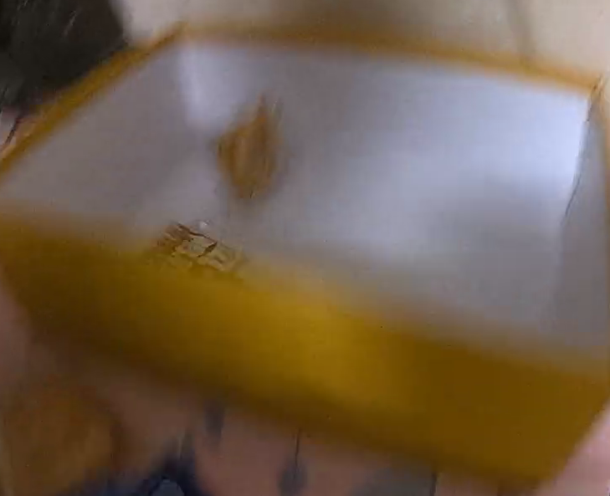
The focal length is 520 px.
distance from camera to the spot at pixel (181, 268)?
about 18 centimeters
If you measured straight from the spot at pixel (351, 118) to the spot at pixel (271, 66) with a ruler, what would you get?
about 7 centimeters
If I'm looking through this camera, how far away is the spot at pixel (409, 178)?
about 38 centimeters
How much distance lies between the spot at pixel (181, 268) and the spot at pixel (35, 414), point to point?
about 13 centimeters
